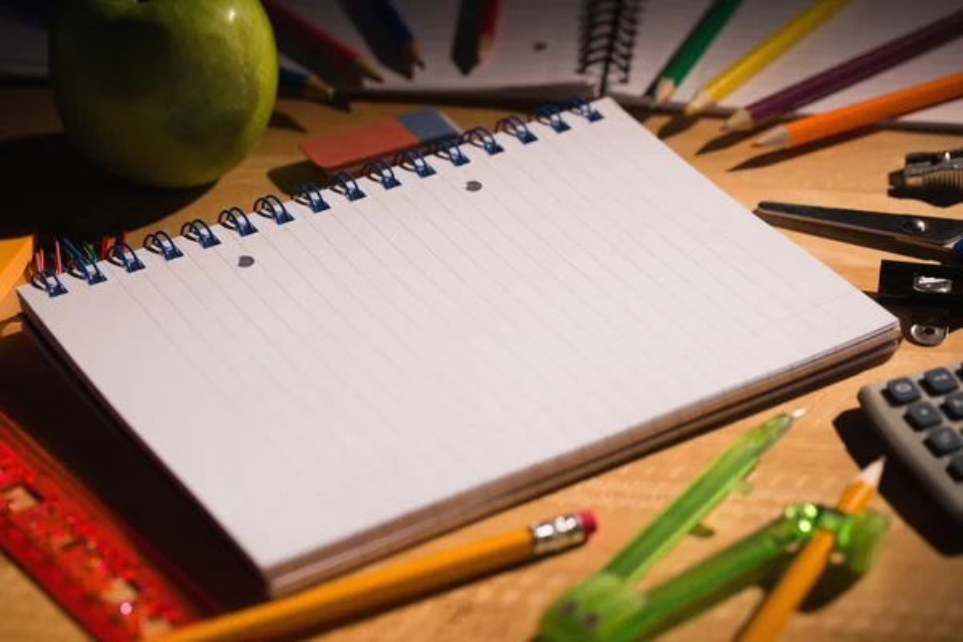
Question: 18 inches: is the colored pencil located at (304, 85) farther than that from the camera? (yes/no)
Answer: yes

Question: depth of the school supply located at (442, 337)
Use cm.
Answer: about 53.3 centimeters

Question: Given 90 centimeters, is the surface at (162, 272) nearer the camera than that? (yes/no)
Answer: yes

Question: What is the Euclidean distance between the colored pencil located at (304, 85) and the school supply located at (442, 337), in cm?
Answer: about 17.4 centimeters

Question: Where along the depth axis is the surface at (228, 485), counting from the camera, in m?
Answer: about 0.490 meters

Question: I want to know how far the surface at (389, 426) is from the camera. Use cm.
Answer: about 50.7 centimeters

